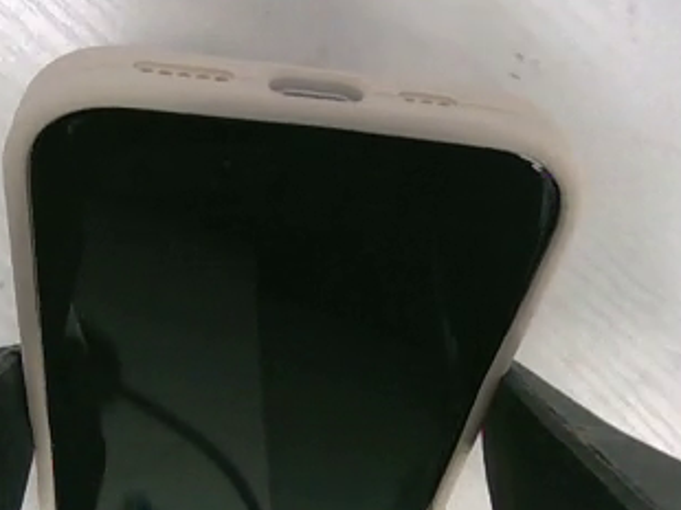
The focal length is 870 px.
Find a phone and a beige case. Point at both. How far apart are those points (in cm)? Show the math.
Phone: pixel (280, 267), depth ≈ 12.6 cm
Beige case: pixel (104, 78), depth ≈ 10.9 cm
Offset across the image ≈ 3.2 cm
Depth offset = 12.6 - 10.9 = 1.7 cm
Total distance = sqrt(offset across the image^2 + depth offset^2) = sqrt(3.2^2 + 1.7^2) = 3.6 cm
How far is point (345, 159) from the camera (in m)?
0.115
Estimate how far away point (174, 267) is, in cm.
12.6
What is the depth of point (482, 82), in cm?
15.1
